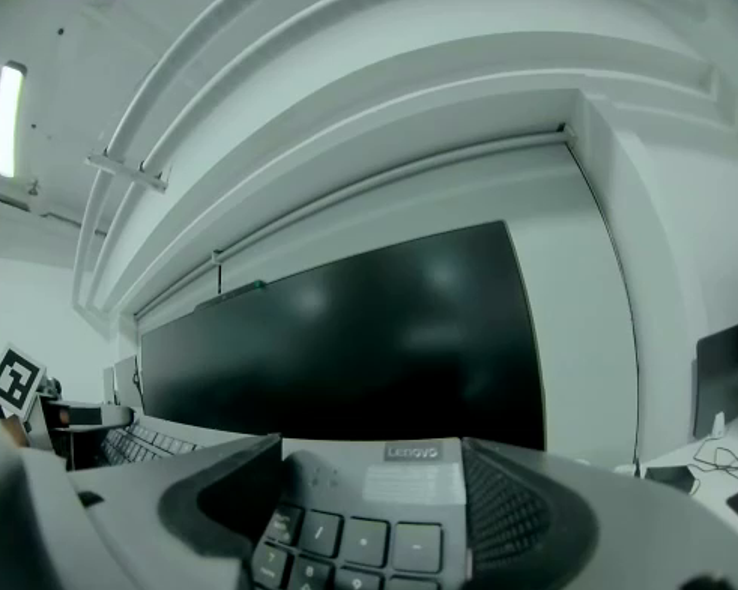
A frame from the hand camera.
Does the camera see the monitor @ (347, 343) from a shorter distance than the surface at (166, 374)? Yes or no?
yes
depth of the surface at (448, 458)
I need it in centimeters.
about 6.8 centimeters
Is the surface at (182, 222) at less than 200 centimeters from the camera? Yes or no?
yes
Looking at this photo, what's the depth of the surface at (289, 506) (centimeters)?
about 6.2 centimeters
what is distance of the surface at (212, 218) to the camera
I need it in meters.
about 0.980 meters
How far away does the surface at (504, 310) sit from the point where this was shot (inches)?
about 5.3 inches
